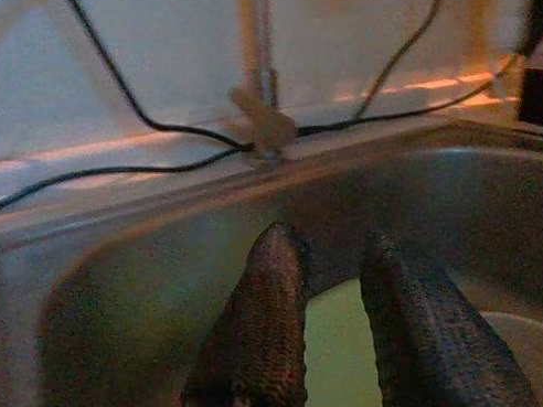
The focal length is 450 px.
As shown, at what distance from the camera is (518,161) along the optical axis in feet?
1.532

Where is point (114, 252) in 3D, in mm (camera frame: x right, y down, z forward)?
(-118, 37, 340)

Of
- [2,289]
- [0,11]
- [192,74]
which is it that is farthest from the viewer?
[192,74]

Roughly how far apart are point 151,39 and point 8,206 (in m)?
0.192

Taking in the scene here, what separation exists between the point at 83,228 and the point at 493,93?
584 mm

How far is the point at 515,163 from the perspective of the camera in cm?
46.8

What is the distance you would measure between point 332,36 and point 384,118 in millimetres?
124

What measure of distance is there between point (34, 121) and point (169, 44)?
0.137 metres

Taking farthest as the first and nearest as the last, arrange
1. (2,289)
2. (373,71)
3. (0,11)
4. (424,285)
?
1. (373,71)
2. (0,11)
3. (2,289)
4. (424,285)

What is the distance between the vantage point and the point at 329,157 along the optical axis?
46.9 centimetres

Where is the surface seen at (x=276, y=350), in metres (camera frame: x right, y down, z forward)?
(0.001, 0.021, 0.062)

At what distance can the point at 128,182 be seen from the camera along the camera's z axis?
432 millimetres

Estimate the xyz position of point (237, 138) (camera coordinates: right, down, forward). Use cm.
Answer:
(-3.5, -6.9, 47.5)

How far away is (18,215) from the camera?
0.375 m

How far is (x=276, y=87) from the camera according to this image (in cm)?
45.2

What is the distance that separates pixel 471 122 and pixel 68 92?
44.9 centimetres

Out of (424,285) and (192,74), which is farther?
(192,74)

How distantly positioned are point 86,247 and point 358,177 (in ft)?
0.884

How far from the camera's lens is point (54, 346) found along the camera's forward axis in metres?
0.243

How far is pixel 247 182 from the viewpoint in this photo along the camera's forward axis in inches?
16.72

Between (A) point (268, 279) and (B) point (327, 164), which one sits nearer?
(A) point (268, 279)

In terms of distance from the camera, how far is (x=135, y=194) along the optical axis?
40.6cm

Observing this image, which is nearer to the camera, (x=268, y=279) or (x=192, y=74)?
(x=268, y=279)
